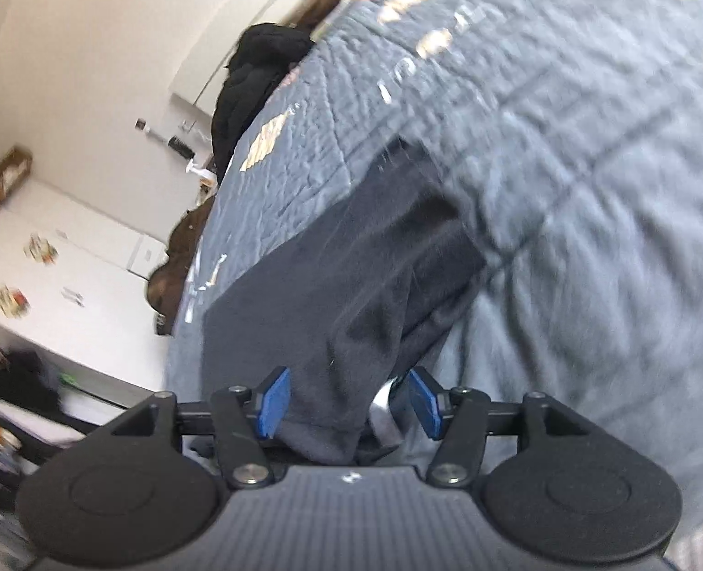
**Question:** Is the spot at (x=511, y=89) further away from the camera than the spot at (x=589, y=203)?
A: Yes
B: No
**Answer:** A

**Question:** Is the spot at (x=89, y=140) or the spot at (x=602, y=330) the nearer one?
A: the spot at (x=89, y=140)
B: the spot at (x=602, y=330)
**Answer:** B

**Question:** what depth is the spot at (x=94, y=346) at
A: 0.846 m
B: 1.504 m
**Answer:** B

**Question:** Measured from the camera, is the spot at (x=230, y=410) farther than the spot at (x=153, y=67)?
A: Yes
B: No
**Answer:** B

